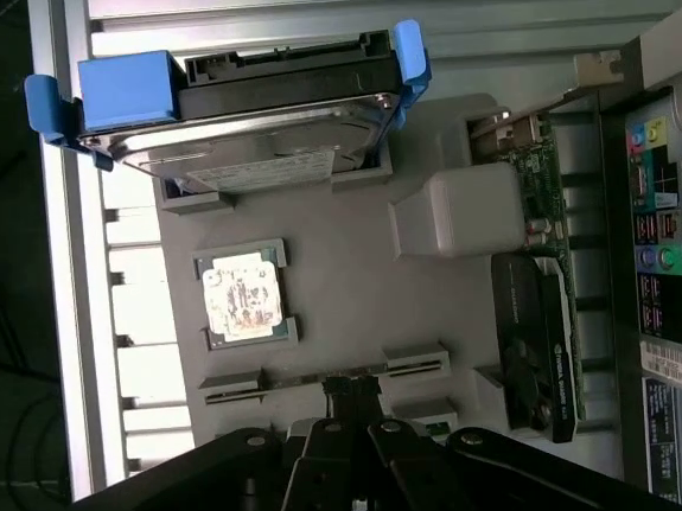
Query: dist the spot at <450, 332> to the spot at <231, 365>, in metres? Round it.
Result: It's about 0.13 m.
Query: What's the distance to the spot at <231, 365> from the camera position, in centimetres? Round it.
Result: That's 28 cm.
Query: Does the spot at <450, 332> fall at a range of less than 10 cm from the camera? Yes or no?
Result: No
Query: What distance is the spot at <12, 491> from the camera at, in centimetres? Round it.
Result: That's 112 cm.
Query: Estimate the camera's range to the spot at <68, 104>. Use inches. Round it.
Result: Looks like 5 in.
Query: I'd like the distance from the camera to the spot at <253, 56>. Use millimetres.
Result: The spot at <253, 56> sits about 137 mm away.
